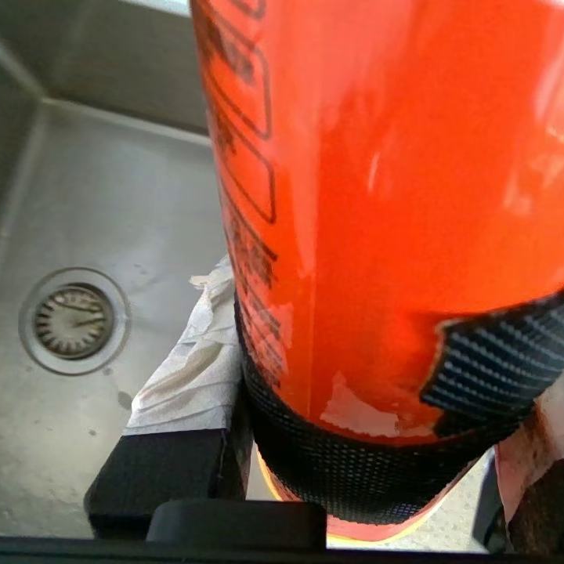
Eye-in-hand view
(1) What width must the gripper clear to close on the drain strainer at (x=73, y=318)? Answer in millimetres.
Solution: I'd say 111 mm.
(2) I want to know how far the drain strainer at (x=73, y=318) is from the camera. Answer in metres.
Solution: 0.55 m or so.
